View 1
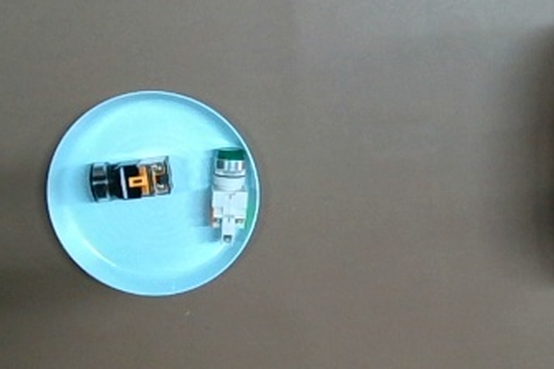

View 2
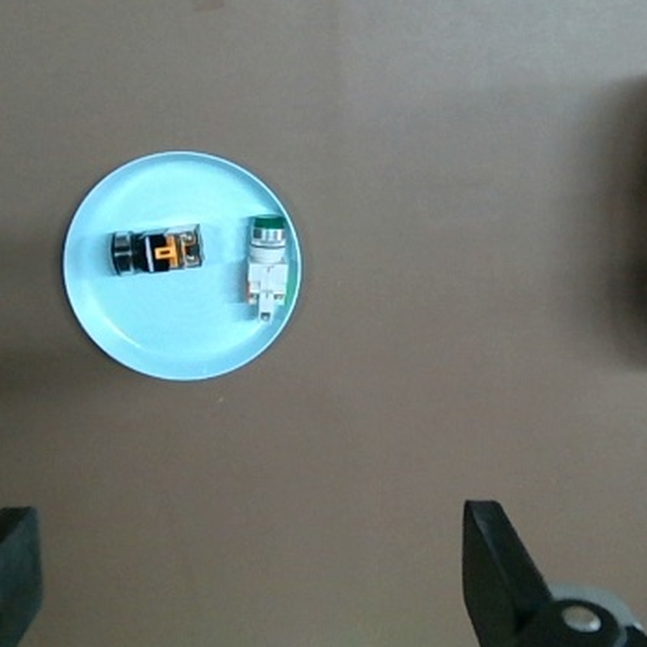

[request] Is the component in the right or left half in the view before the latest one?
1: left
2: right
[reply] 1
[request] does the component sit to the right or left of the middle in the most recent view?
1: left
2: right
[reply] 1
